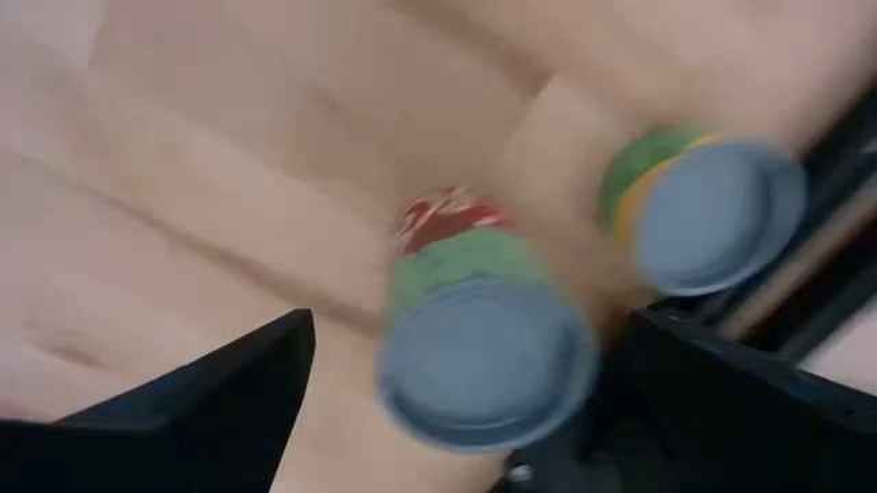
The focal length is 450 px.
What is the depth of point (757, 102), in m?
0.197
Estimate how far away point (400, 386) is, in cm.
14.6
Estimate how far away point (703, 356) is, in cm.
8.2
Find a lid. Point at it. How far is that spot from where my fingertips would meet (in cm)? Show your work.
Where the fingertips would meet: pixel (479, 325), depth ≈ 10.9 cm
Lid: pixel (488, 356), depth ≈ 14.5 cm
Ahead = object depth - fingertip depth = 14.5 - 10.9 = 3.6 cm
Right of the fingertips ≈ 0.6 cm
Down from the fingertips ≈ 1.6 cm
Straight-line distance = √(ahead² + right² + down²) = √(3.6² + 0.6² + 1.6²) = 4.0 cm
